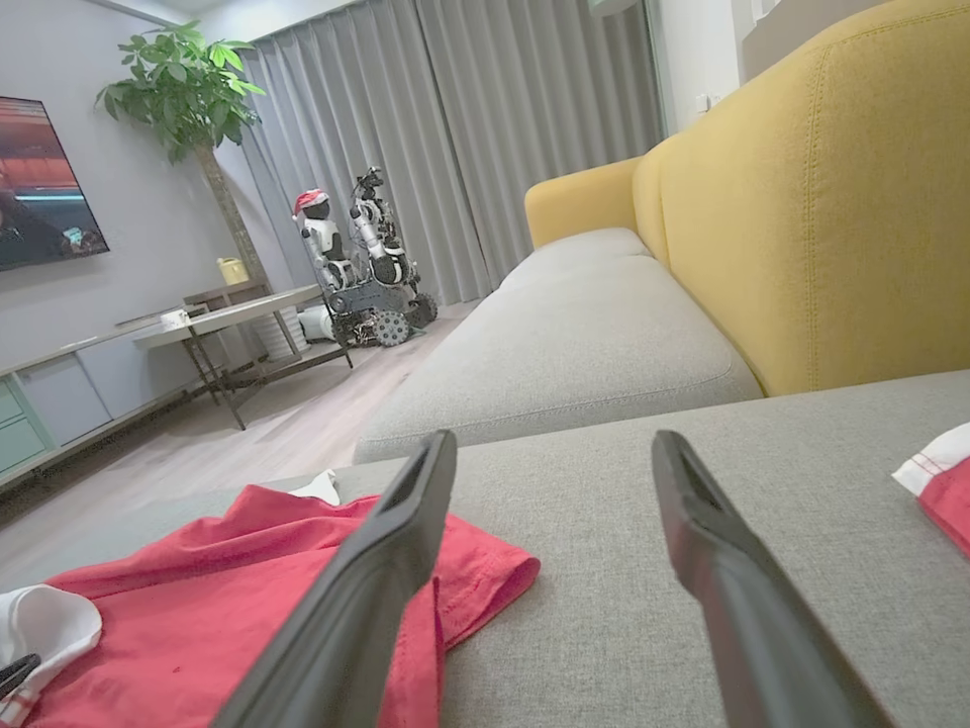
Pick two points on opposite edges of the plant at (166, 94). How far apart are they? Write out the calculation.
Physical size ≈ 71.0 cm
Edge pixels: (108, 112), (237, 74)
Size in the image = √((237 − 108)² + (112 − 74)²) = 134 px
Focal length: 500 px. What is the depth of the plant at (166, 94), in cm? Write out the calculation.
Depth = focal length × physical size / size in the image = 500 × 71.0 / 134 = 264.9 cm
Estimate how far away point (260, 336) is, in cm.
321.4
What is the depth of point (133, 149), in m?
2.669
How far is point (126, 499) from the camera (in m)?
1.627
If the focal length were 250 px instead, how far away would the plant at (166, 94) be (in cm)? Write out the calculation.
Depth = focal length × physical size / size in the image = 250 × 71.0 / 134 = 132.5 cm
